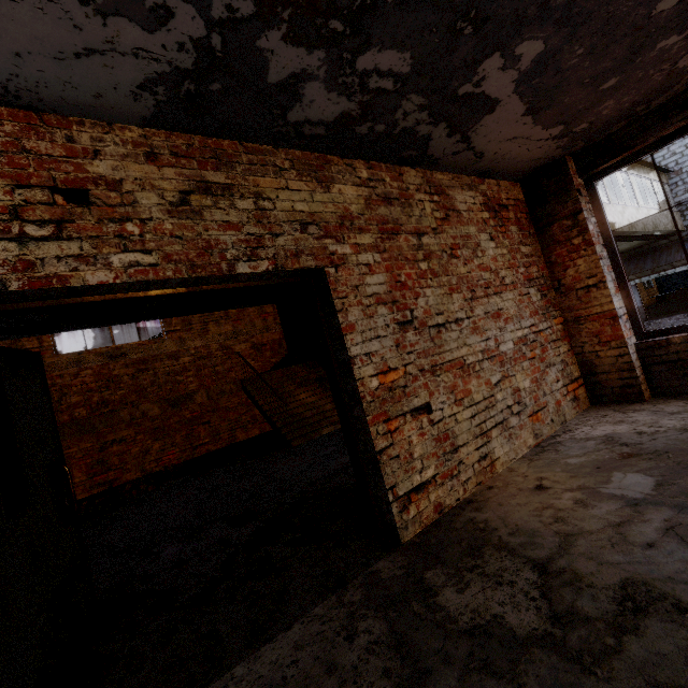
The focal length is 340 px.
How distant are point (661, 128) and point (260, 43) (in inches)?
173

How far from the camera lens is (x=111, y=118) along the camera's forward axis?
80.9 inches

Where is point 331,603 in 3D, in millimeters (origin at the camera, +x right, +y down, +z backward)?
(-77, 1627, -2156)

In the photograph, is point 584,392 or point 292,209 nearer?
point 292,209

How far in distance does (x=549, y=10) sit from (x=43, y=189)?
317 centimetres

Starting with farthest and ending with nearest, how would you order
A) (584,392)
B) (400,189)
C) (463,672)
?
(584,392) → (400,189) → (463,672)

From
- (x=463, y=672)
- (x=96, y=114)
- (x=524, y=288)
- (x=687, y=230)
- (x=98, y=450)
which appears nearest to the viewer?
(x=463, y=672)

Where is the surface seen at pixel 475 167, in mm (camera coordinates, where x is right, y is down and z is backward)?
(1524, -2046, -3980)

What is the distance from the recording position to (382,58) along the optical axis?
216 centimetres

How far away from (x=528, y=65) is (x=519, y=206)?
92.4 inches

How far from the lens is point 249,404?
11.2 metres

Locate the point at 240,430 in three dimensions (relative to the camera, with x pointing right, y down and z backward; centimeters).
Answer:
(-327, 273, -1084)

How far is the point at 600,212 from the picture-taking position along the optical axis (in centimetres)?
441

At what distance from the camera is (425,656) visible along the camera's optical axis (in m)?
1.61

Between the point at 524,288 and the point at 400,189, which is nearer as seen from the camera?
the point at 400,189

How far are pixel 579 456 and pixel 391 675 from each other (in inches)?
103

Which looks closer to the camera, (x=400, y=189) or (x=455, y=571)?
(x=455, y=571)

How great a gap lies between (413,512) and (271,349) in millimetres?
9801

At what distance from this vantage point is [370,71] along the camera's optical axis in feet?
7.34

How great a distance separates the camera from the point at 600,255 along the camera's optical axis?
429 cm

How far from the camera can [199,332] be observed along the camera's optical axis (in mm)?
10773

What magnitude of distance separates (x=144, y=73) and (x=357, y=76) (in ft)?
4.14

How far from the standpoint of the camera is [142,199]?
6.85ft
